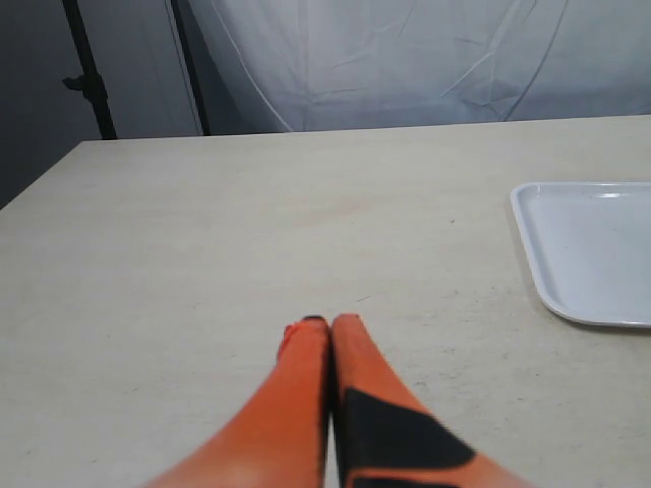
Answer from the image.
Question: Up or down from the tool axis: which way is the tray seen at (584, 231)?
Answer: down

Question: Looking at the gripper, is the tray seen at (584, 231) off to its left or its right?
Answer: right

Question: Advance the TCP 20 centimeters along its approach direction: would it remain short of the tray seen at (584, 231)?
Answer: yes

